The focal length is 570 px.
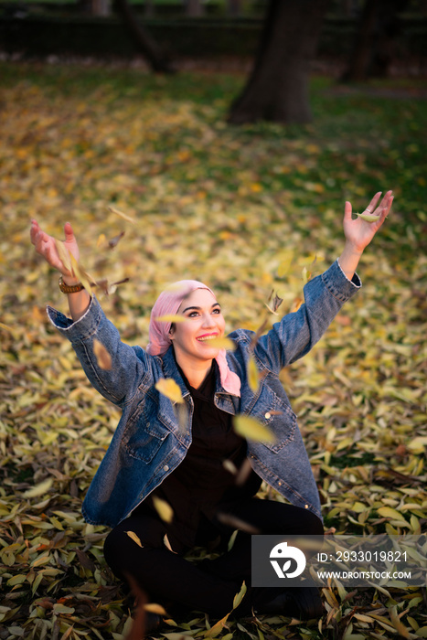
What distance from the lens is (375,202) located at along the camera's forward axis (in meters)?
2.25

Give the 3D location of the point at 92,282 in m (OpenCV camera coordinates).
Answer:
(-0.43, -0.13, 2.01)

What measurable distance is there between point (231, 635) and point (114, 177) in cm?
645

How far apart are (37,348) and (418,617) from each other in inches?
128

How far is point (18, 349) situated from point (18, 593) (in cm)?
234

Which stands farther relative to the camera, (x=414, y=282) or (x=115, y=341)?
(x=414, y=282)

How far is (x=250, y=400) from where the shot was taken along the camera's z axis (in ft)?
7.66

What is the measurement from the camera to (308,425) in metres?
3.67

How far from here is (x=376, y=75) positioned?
13922 millimetres

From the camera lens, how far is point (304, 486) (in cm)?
251

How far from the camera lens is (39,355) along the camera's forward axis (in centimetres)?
439

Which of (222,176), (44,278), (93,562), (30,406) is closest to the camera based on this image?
(93,562)

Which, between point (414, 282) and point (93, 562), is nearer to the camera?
point (93, 562)

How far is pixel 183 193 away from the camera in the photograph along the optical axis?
7.36m

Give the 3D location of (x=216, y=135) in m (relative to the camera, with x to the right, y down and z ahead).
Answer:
(0.04, -2.86, 8.77)

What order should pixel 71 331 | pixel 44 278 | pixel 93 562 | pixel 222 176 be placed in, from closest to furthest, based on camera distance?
pixel 71 331, pixel 93 562, pixel 44 278, pixel 222 176

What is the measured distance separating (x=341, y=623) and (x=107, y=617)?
3.12 ft

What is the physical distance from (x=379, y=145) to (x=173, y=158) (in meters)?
3.13

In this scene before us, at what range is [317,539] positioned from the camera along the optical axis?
241 cm

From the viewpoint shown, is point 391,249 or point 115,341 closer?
point 115,341

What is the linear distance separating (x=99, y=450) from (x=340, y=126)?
25.1 ft

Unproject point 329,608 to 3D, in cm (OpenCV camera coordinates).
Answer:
(48, 120, 235)

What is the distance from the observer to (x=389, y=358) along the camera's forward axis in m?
4.41
